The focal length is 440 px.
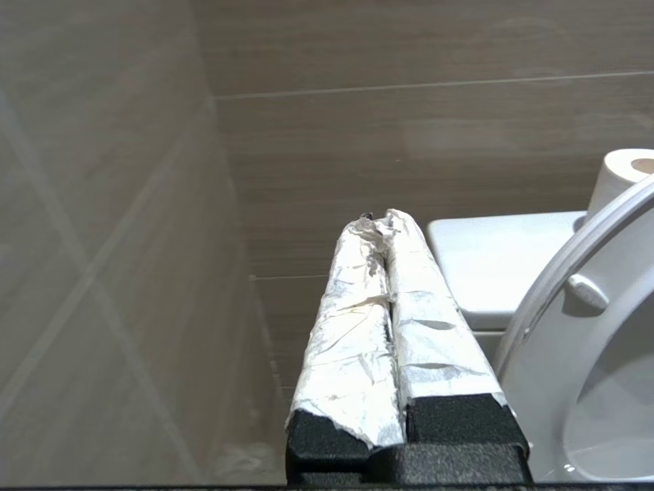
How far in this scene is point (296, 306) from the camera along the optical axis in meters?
0.84

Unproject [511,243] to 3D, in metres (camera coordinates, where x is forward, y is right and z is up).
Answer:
(0.549, 0.232, 0.002)

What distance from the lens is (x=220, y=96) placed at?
24.29 inches

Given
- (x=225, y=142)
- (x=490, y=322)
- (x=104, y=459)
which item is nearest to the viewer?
(x=104, y=459)

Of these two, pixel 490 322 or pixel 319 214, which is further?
pixel 319 214

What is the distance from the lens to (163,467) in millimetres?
425

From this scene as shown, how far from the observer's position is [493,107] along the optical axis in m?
0.62

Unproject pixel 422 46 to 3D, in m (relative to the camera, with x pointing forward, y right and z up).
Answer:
(0.578, 0.126, 0.260)

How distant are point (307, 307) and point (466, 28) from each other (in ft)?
1.73

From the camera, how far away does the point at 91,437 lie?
12.20 inches

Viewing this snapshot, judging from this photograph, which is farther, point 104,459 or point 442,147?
point 442,147

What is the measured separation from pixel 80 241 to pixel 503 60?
21.63 inches

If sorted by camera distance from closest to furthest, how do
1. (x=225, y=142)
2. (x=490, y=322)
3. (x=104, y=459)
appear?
(x=104, y=459), (x=490, y=322), (x=225, y=142)

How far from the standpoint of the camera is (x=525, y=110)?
0.62 meters

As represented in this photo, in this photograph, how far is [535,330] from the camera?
1.312 ft

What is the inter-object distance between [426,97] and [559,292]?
349 mm

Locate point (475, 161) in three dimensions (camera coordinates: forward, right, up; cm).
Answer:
(66.9, 22.7, 12.8)

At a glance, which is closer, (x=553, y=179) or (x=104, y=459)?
(x=104, y=459)

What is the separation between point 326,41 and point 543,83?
0.30 metres

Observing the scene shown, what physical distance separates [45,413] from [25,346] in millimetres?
44

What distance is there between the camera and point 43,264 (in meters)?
0.27

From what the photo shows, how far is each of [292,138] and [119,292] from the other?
0.36 m

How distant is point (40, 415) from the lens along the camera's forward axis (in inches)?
10.28
